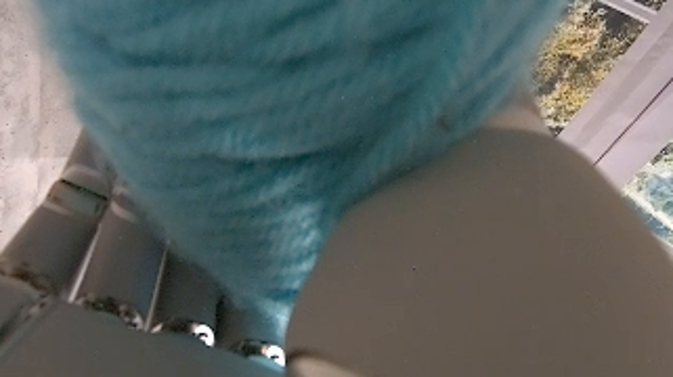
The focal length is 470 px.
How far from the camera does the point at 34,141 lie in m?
0.728

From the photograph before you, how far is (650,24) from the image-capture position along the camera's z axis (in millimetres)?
605

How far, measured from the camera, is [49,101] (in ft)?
2.372

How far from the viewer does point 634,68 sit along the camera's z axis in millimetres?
626

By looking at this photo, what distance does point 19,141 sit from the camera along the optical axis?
691mm

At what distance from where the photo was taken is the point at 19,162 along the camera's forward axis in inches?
28.02

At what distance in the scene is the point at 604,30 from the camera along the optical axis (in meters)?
0.617

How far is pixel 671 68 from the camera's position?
617 mm
